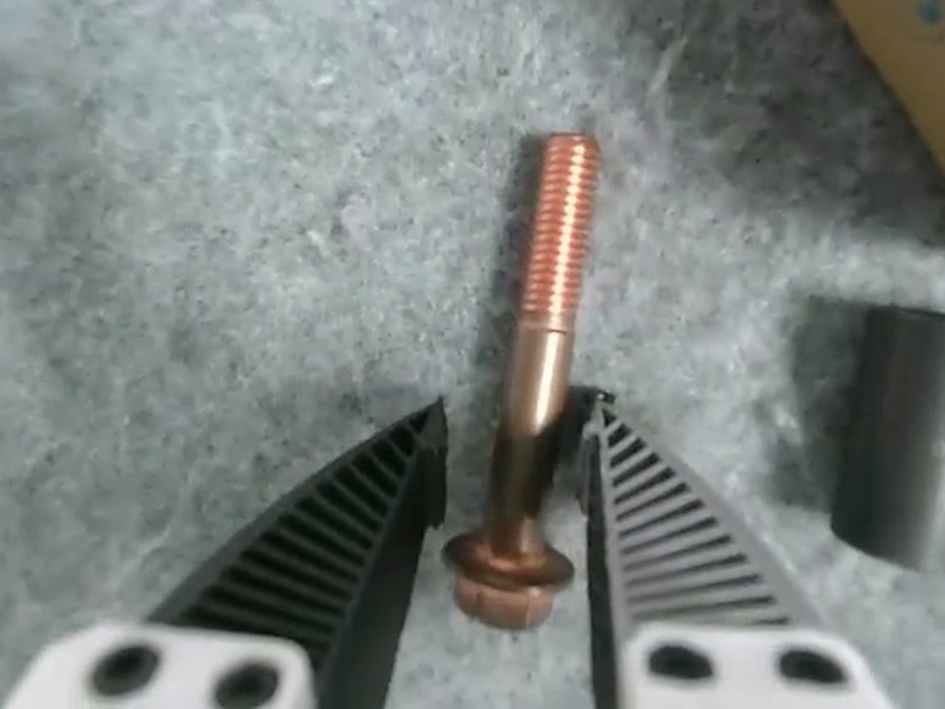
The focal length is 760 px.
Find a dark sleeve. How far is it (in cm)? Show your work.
Pixel: (920, 442)
Edges: (892, 562), (943, 314)
Size in pixels = √((943 − 892)² + (562 − 314)²) = 253 px
True size ≈ 3.3 cm
Depth = focal length × true size ÷ size in pixels = 760 × 3.3 ÷ 253 = 9.9 cm
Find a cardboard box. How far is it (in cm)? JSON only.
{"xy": [927, 37], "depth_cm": 8.9}
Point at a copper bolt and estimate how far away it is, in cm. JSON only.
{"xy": [544, 288], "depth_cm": 11.0}
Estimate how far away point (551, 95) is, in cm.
11.4
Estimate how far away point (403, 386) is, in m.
0.12
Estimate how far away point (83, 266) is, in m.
0.13
